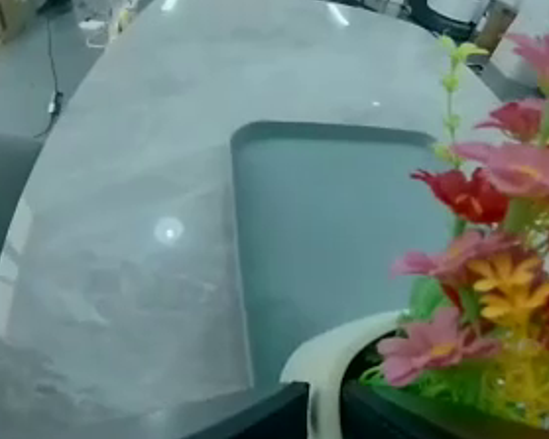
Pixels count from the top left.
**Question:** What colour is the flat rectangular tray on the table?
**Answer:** Grey, slightly bluish-green

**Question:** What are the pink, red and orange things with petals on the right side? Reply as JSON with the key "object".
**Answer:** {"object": "flowers"}

**Question:** Determine the distance from the spot at [215, 87] to the spot @ [329, 402]. I need it in inches. Roughly is fine.
**Answer:** ~14 inches.

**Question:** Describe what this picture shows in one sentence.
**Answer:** A glossy, rounded table holds an empty grey tray and a whitish pot of colourful flowers, with dark gripper parts at the bottom edge.

